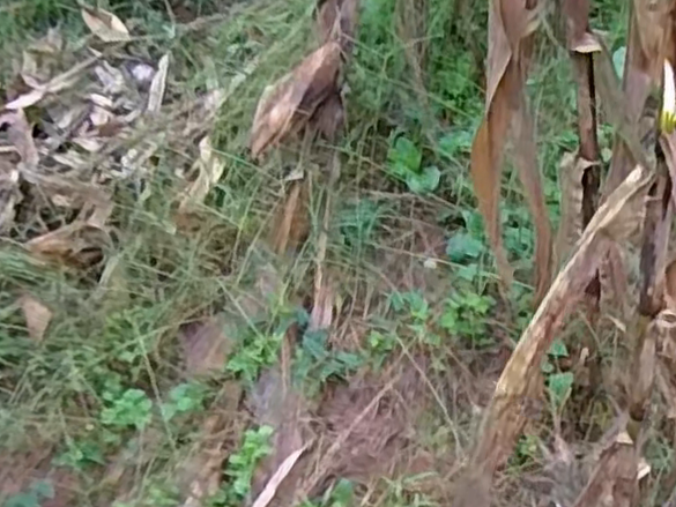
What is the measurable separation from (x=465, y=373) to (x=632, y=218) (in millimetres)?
824

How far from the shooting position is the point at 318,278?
1579 millimetres

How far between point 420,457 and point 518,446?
0.195 meters

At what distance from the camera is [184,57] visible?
219.7 cm

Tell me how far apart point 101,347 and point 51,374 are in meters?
0.099

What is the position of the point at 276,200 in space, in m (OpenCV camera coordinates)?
(-0.114, -0.106, 1.588)

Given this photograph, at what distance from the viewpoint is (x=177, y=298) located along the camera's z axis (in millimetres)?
1551

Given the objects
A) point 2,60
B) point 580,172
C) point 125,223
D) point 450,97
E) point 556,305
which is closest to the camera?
point 556,305

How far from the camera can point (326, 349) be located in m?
1.504

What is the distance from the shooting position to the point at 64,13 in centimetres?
256.7

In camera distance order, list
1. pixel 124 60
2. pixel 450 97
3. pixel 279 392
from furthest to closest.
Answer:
pixel 124 60, pixel 450 97, pixel 279 392

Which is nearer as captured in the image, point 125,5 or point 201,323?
point 201,323

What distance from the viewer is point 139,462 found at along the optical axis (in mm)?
1528

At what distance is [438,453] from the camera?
1351mm

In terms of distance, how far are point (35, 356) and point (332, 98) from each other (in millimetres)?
762

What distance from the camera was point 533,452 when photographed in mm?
1289

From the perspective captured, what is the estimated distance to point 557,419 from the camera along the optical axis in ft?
4.271

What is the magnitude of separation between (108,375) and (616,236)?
1.195 metres

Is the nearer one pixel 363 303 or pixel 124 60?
pixel 363 303

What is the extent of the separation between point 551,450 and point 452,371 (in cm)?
25.0

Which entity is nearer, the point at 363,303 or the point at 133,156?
the point at 363,303

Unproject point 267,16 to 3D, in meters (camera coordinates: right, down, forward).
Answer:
(-0.188, -0.676, 2.267)

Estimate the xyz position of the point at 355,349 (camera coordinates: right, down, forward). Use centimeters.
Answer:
(4.0, 18.8, 150.4)
